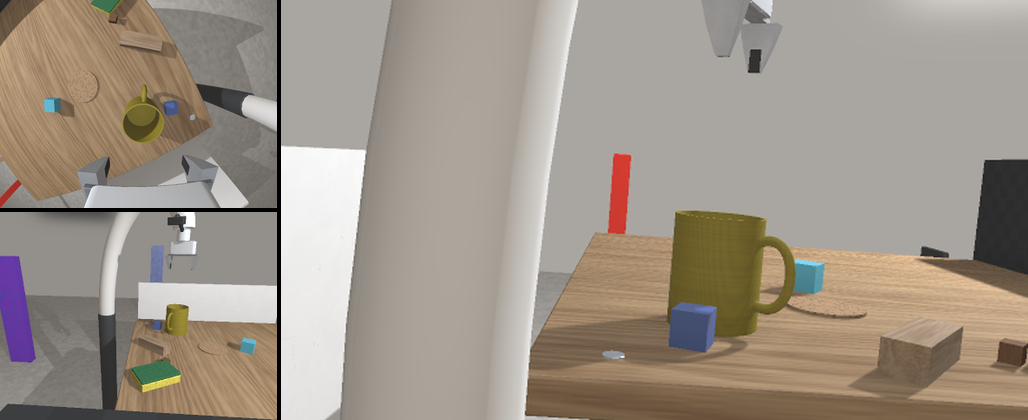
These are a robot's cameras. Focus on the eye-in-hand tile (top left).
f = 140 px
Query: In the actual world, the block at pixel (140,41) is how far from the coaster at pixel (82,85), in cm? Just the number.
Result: 20.3
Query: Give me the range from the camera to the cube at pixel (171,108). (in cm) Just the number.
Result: 37.4
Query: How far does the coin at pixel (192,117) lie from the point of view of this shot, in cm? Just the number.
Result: 41.2
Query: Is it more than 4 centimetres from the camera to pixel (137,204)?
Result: Yes.
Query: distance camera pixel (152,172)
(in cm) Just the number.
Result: 87.8
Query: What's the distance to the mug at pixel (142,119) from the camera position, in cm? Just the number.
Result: 40.9
